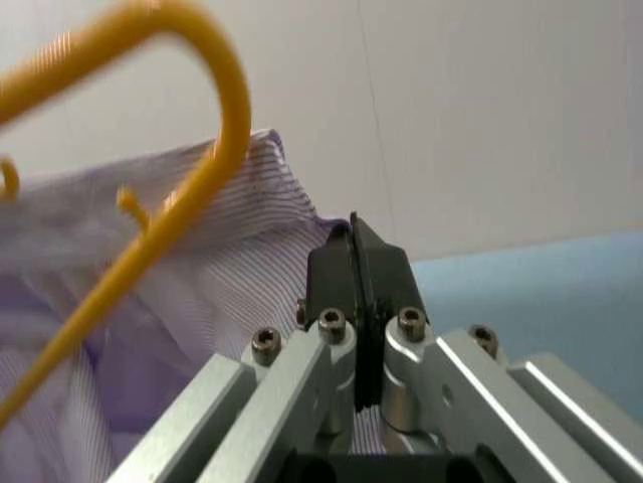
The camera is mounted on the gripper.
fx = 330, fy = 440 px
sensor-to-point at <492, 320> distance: 52.5 cm
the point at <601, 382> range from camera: 45.8 cm
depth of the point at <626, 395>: 44.5 cm
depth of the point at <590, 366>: 46.2 cm
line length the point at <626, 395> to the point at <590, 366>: 4.6 cm
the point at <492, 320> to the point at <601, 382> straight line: 14.8 cm
